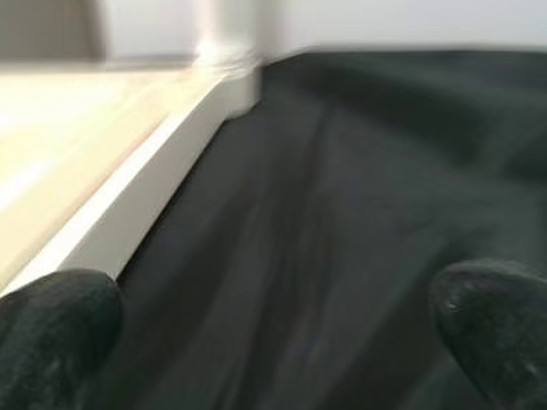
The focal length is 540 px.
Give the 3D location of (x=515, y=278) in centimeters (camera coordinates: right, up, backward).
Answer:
(3.8, -1.2, -8.7)

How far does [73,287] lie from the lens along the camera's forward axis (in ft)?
0.266

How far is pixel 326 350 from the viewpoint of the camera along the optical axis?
188 mm

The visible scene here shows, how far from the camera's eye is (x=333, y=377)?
0.577 ft

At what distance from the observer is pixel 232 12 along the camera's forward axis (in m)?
0.507

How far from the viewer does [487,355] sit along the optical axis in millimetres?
81

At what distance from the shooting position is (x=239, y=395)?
0.168 meters

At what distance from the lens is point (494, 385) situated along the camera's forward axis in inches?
3.09

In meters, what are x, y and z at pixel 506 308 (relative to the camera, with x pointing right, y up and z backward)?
(0.034, -0.015, -0.081)

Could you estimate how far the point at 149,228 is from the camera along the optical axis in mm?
266

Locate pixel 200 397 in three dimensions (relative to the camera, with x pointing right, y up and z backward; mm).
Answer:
(-23, -61, -167)

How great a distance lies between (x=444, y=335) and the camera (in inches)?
3.62
